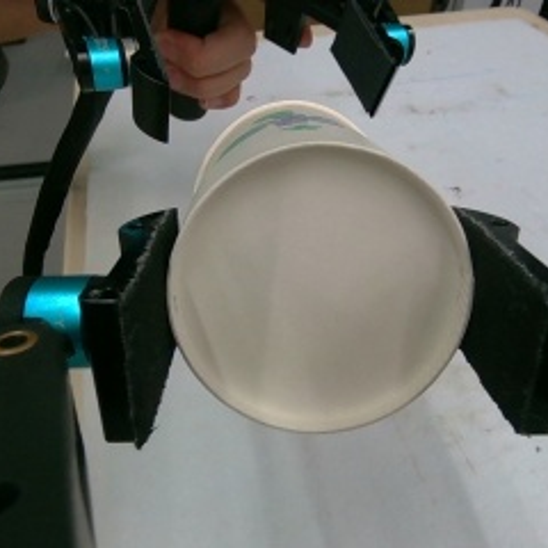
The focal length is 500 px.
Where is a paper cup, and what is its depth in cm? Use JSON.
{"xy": [318, 288], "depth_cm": 8.7}
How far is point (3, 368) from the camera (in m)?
0.061
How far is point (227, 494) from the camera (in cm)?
20.8
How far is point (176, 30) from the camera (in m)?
0.228
